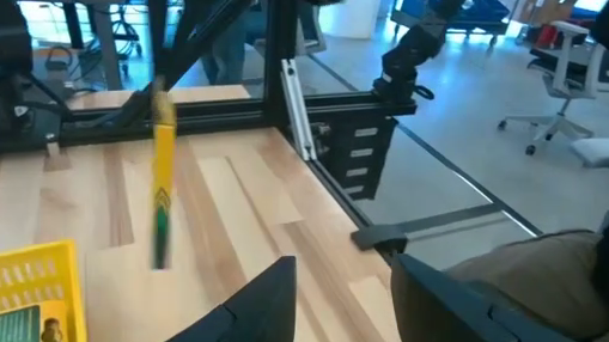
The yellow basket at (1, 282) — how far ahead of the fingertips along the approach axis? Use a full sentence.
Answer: The along-axis distance from the fingertips to the yellow basket at (1, 282) works out to 0.149 m.
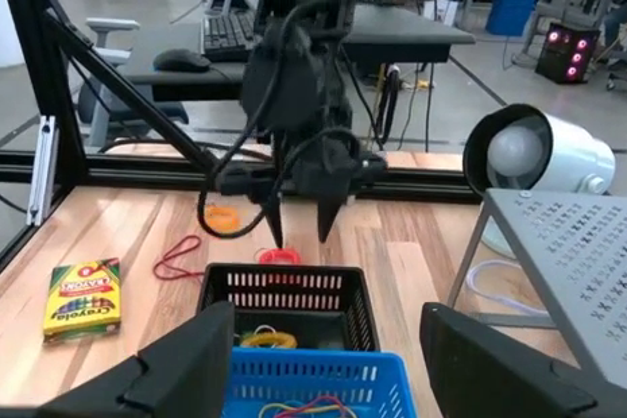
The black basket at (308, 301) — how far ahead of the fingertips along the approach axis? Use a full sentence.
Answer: The along-axis distance from the fingertips to the black basket at (308, 301) works out to 0.306 m.
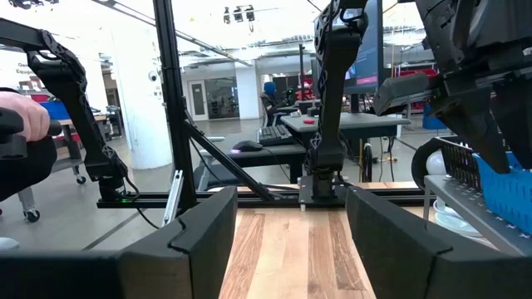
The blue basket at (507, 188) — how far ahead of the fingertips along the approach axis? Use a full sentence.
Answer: The along-axis distance from the fingertips to the blue basket at (507, 188) works out to 0.101 m.
